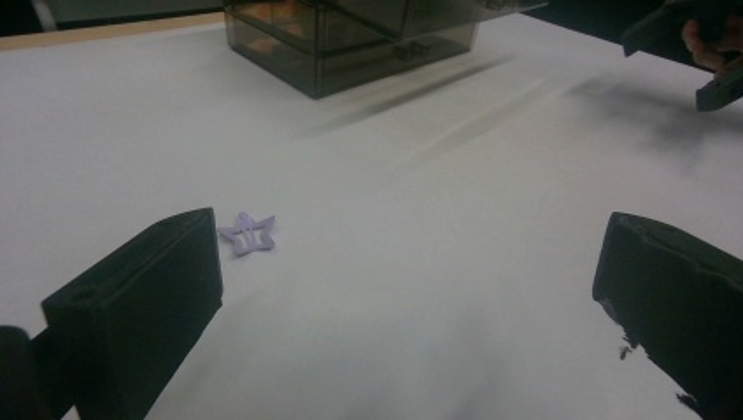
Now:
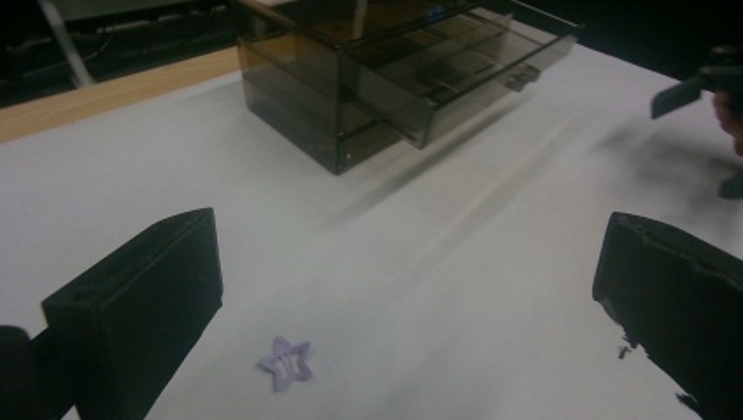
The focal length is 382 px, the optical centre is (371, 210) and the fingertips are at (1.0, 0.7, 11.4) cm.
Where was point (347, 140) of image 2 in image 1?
[326, 60]
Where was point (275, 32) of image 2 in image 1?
out of view
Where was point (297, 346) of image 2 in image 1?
[261, 221]
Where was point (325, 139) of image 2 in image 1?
[303, 61]
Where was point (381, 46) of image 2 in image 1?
out of view
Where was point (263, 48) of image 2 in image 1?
out of view
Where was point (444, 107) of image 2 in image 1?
[419, 2]
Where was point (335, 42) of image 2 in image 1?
out of view
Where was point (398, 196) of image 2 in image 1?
[378, 119]
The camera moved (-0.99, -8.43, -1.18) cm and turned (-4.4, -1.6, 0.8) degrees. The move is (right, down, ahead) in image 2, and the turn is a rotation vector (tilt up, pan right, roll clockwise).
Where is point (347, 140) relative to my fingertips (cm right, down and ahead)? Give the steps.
Match in image 1: (326, 60)
Lens distortion: small
Without the rotation = (326, 60) rotated by (4.4, 1.6, -0.8) degrees = (333, 26)
Parallax in y = 26 − 140 = -114 px
Pixels from centre = 26 − 210 = -184 px
Depth = (focal length × move down − pixels from centre × move ahead) ÷ parallax = (382 × (-8.43) − (-184) × (-1.18)) ÷ (-114) = (-3220.26 − 217.12) ÷ (-114) = -3437.38 ÷ (-114) = 30.2 cm
Right of the camera = (x − centre x) × depth ÷ focal length = (347 − 371) × 30.2 ÷ 382 = -1.9 cm
Down from the camera = (y − centre y) × depth ÷ focal length = (140 − 210) × 30.2 ÷ 382 = -5.5 cm
Offset = (right, down, depth) − fingertips = (-1.9, -5.5, 30.2) − (1.0, 0.7, 11.4) = (-2.9, -6.2, 18.8) cm
Between the fingers? no
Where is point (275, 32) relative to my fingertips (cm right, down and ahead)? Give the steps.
Match in image 1: out of view, so can't triangulate
Depth ≈ 28.0 cm
Right of the camera ≈ -7.1 cm
Down from the camera ≈ -13.2 cm
Offset = (right, down, depth) − fingertips = (-7.1, -13.2, 28.0) − (1.0, 0.7, 11.4) = (-8.1, -13.9, 16.6) cm
Between the fingers? no
